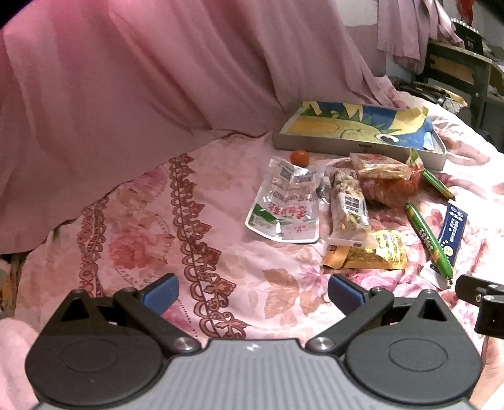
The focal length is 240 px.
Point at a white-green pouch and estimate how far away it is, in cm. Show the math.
Position in the image: (285, 208)
Opposite edges: (257, 193), (319, 212)
Size in pixels = sqrt((319 - 257)^2 + (212 - 193)^2) = 65 px
Physical size: about 8.9 cm
Distance from the camera = focal length * physical size / size in pixels = 240 * 8.9 / 65 = 32.9 cm
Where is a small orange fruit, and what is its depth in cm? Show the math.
Position in the image: (299, 158)
Opposite edges: (290, 155), (309, 161)
Size in pixels = sqrt((309 - 290)^2 + (161 - 155)^2) = 20 px
Physical size: about 3.5 cm
Distance from the camera = focal length * physical size / size in pixels = 240 * 3.5 / 20 = 42.0 cm
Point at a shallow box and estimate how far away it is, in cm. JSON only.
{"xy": [356, 148], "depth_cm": 38.4}
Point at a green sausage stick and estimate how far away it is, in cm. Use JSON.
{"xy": [428, 240], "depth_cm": 24.6}
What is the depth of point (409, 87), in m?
0.566
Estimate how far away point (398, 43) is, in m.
0.550
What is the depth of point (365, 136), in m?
0.451
